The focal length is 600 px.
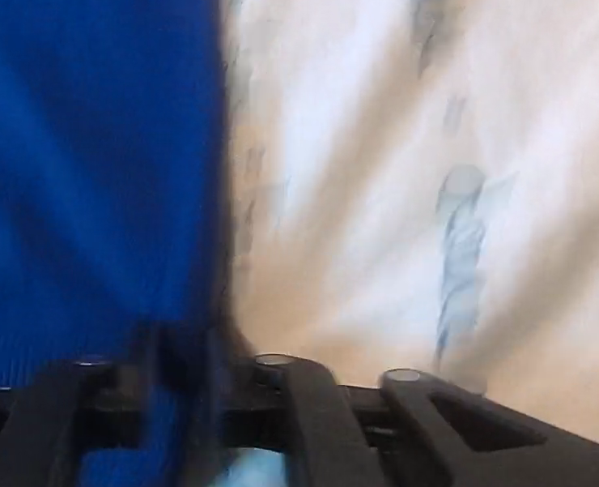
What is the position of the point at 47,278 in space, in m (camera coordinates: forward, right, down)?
(0.174, -0.077, 0.012)

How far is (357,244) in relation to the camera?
5.72 inches

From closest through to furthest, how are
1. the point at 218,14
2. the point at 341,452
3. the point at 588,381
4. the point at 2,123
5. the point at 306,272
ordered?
the point at 341,452 < the point at 588,381 < the point at 306,272 < the point at 218,14 < the point at 2,123

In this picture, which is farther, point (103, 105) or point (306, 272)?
point (103, 105)

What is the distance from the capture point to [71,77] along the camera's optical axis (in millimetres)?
206

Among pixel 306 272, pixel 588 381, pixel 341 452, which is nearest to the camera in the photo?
pixel 341 452

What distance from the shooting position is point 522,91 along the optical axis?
13.8cm

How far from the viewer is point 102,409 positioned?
8.4 centimetres

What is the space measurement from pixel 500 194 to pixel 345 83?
0.174 feet

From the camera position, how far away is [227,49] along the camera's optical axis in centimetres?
18.0

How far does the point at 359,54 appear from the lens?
0.159 m

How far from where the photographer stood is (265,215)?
158 millimetres

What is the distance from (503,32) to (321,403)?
0.358 ft

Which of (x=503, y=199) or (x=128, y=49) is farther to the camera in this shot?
(x=128, y=49)

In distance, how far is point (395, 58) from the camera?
15.4cm

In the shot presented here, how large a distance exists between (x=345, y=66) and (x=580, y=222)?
0.076m

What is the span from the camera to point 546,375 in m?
0.119

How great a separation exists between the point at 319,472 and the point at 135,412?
0.034m

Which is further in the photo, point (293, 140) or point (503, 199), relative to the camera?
point (293, 140)

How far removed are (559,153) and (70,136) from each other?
15.7 cm

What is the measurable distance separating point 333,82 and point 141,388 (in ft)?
0.333

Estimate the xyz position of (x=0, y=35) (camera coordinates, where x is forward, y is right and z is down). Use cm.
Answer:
(23.2, -13.1, -9.2)

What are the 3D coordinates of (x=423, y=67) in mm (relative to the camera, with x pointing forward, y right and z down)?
(151, 33, -45)
